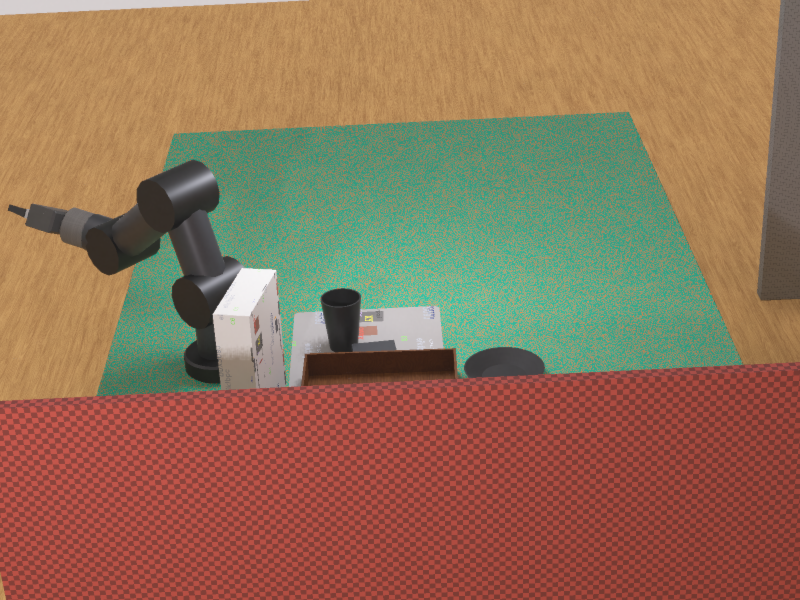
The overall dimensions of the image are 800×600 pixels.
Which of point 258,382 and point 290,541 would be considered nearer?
point 290,541

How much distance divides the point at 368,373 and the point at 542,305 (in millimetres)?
410

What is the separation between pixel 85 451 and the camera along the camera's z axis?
1.916 metres

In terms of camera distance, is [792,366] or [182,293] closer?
[792,366]

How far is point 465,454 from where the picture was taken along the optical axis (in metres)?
1.933

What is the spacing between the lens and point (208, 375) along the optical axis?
8.690 feet

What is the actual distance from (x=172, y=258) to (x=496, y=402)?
1379 mm

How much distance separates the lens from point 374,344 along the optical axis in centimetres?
270.6

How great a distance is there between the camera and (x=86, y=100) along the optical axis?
578.9 cm

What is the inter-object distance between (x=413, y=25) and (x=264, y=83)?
89.8cm

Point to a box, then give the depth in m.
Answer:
[250,333], 2.411 m

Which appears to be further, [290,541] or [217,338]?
[217,338]

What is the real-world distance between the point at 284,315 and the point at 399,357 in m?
0.329

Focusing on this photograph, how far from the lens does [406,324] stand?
282.3 cm

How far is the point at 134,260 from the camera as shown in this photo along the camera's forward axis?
9.406 ft

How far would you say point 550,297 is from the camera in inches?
114.01

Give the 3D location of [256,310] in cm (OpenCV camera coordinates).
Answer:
(-23.5, 1.7, 243.6)

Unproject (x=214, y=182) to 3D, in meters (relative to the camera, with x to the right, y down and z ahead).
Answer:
(-0.324, -0.205, 2.593)

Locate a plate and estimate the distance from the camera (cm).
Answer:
(503, 363), 267.1 cm
